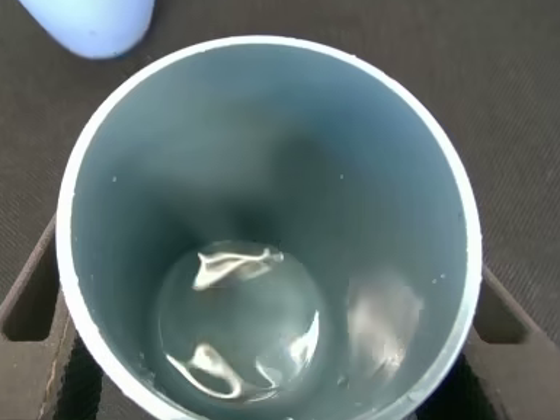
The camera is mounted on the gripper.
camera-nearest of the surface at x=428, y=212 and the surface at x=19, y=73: The surface at x=428, y=212
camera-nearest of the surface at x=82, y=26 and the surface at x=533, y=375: The surface at x=533, y=375
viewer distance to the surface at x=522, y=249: 0.216 m
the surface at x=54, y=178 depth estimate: 0.209 m
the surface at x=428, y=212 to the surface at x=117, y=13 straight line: 0.173 m
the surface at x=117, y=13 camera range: 0.201 m
